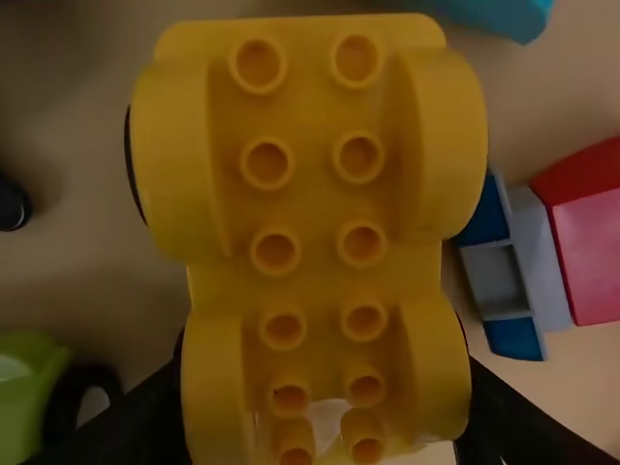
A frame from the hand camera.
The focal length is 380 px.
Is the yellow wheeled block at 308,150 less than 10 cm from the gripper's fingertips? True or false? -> True
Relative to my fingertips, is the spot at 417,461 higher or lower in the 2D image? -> In the 2D image, the spot at 417,461 appears lower than the fingertips.
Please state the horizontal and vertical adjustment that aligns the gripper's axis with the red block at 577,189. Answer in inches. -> Shift 2.2 in to the right and 1.8 in up.
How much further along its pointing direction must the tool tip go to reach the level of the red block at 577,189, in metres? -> Around 0.006 m to go.
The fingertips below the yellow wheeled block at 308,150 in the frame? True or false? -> True.
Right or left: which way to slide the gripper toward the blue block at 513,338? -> The blue block at 513,338? right.
